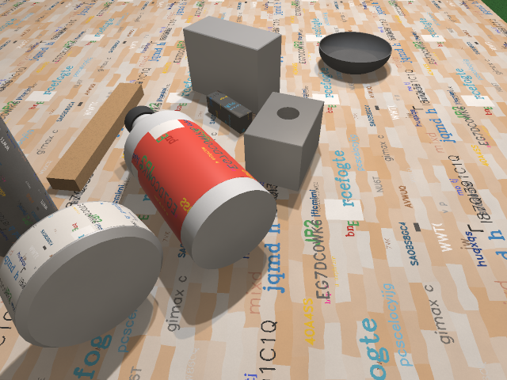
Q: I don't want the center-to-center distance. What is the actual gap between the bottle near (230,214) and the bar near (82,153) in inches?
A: 1.3
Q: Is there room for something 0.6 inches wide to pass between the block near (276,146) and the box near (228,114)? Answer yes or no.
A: yes
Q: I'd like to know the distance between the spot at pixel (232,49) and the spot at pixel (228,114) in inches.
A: 2.6
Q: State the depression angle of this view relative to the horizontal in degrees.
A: 45
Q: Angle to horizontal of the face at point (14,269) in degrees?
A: 38
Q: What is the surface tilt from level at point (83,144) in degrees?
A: 0
